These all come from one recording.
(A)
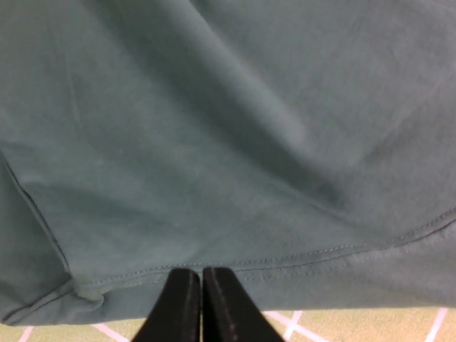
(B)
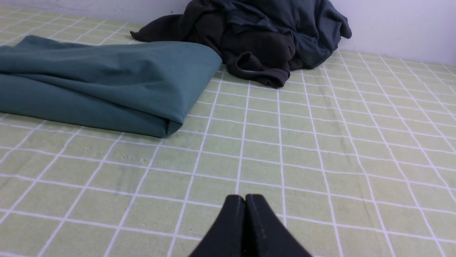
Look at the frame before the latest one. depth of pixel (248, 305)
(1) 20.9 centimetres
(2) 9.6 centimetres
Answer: 2
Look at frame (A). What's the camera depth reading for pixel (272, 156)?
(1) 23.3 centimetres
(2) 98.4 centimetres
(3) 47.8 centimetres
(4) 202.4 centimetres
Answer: 1
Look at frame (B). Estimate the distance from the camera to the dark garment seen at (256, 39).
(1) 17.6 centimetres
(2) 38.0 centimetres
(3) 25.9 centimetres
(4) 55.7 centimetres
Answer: 4
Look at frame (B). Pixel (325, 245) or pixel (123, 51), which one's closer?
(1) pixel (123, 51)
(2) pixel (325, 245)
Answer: 2
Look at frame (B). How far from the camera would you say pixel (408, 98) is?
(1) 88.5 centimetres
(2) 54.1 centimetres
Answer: 2
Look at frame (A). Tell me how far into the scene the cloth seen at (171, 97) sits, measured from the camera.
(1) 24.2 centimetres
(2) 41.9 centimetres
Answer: 1
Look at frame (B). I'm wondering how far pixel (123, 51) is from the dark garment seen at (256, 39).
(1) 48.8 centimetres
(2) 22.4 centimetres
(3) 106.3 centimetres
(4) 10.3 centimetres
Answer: 2
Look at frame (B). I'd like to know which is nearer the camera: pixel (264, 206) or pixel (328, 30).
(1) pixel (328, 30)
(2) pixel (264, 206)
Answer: 2
